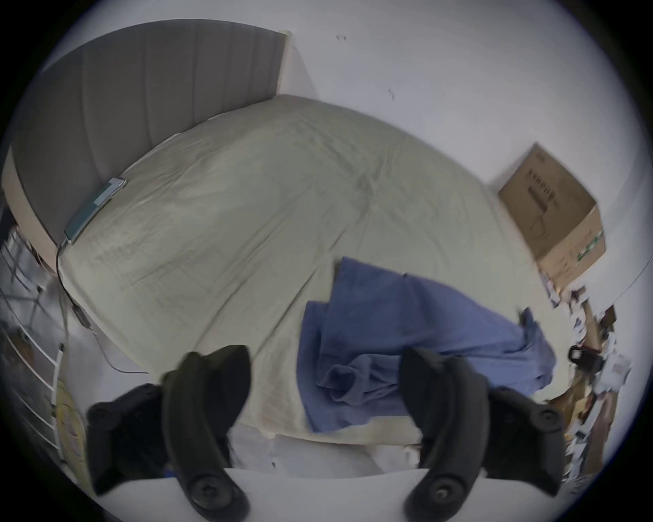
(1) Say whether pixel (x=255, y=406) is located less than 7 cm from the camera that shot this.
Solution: no
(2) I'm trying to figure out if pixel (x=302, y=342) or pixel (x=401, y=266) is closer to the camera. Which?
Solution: pixel (x=302, y=342)
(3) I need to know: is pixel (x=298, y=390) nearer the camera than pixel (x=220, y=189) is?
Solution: yes
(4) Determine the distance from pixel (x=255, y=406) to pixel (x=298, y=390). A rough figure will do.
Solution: 4 cm
